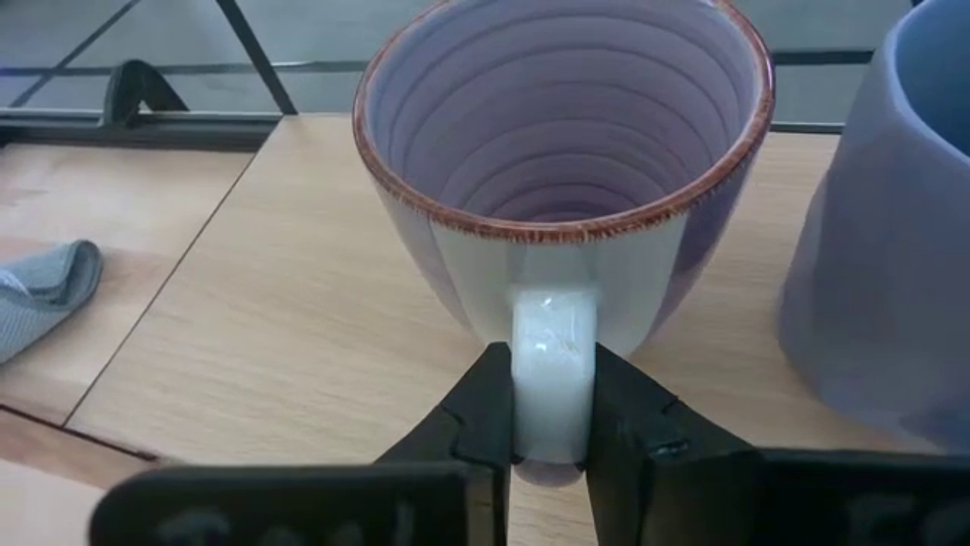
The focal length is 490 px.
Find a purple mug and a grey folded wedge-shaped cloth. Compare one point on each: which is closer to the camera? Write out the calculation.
Purple mug: at (564, 181), depth ≈ 15.7 cm
Grey folded wedge-shaped cloth: at (37, 288), depth ≈ 28.0 cm
Depths: 15.7 < 28.0
Answer: purple mug
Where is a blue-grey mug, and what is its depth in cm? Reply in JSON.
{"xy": [894, 228], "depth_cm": 9.2}
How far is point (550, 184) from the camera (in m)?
0.157
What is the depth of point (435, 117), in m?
0.131
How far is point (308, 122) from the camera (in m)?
0.292
